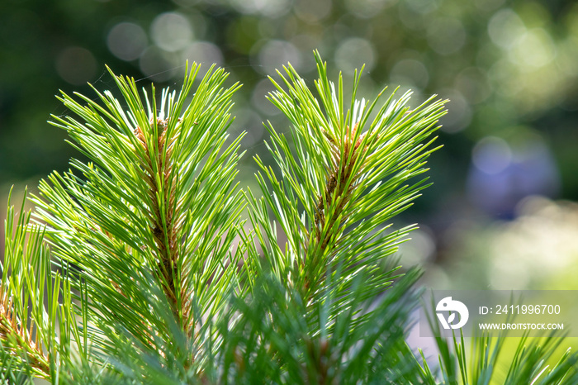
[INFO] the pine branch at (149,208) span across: 0.146 m
